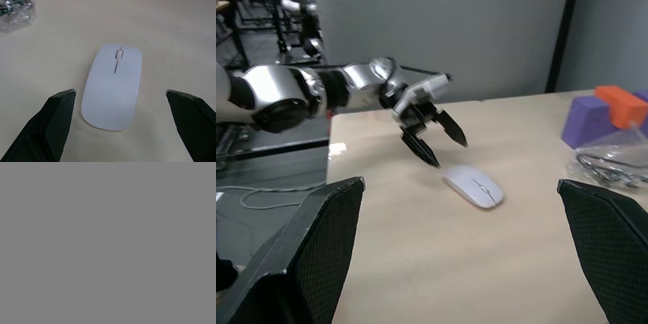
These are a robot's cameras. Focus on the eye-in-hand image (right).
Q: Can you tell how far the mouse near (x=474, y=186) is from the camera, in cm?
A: 44.7 cm
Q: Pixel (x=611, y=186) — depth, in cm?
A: 46.6 cm
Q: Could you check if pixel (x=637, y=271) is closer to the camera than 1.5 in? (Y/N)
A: N
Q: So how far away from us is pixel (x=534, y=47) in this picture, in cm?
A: 80.6 cm
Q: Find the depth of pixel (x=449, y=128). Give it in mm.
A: 477 mm
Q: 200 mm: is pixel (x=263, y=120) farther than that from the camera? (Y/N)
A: Y
